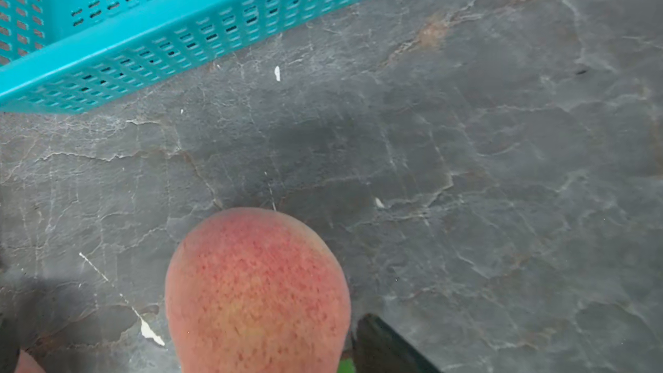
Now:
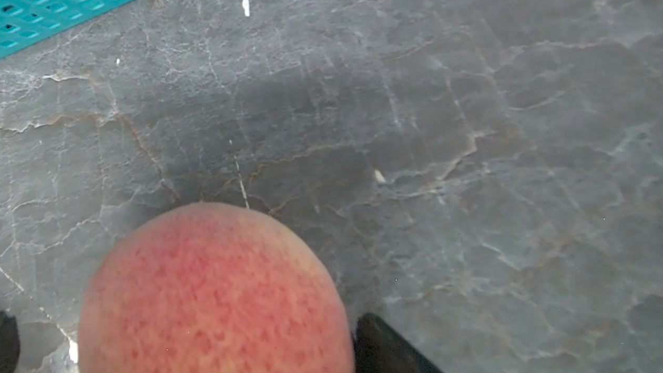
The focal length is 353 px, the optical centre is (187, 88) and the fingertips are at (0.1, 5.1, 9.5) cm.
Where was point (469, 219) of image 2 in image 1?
[448, 237]
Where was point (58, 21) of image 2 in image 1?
[142, 81]
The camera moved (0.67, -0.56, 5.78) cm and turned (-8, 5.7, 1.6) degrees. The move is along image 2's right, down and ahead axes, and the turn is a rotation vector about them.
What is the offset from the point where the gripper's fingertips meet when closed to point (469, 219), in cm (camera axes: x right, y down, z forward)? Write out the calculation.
Same point in image 1: (448, 237)
Lens distortion: small
With the camera's turn undone = (448, 237) rotated by (8, -5.7, -1.6) degrees = (390, 169)
Shift in x = 390 − 469 = -79 px
Pixels from centre = 390 − 187 = 203 px
Depth = (focal length × move right − pixels from centre × move ahead) / shift = (353 × 0.67 − 203 × 5.78) / (-79) = (236.51 − 1173.34) / (-79) = -936.83 / (-79) = 11.9 cm
Right of the camera ≈ 9.6 cm
Down from the camera ≈ 4.1 cm
From the fingertips = (right, down, depth) − fingertips = (9.6, 4.1, 11.9) − (0.1, 5.1, 9.5) = (9.5, -1.0, 2.4) cm
Would closing now pinch that exact spot? no
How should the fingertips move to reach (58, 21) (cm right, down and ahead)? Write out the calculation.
Same point in image 1: (142, 81)
Lens distortion: small
With the camera's turn undone = (142, 81) rotated by (8, -5.7, -1.6) degrees = (104, 32)
Shift in x = 104 − 58 = 46 px
Pixels from centre = 104 − 187 = -83 px
Depth = (focal length × move right − pixels from centre × move ahead) / shift = (353 × 0.67 − (-83) × 5.78) / 46 = (236.51 − (-479.74)) / 46 = 716.25 / 46 = 15.6 cm
Right of the camera ≈ -5.7 cm
Down from the camera ≈ -2.8 cm
From the fingertips = (right, down, depth) − fingertips = (-5.7, -2.8, 15.6) − (0.1, 5.1, 9.5) = (-5.8, -7.9, 6.1) cm
Would closing now pinch that exact spot? no
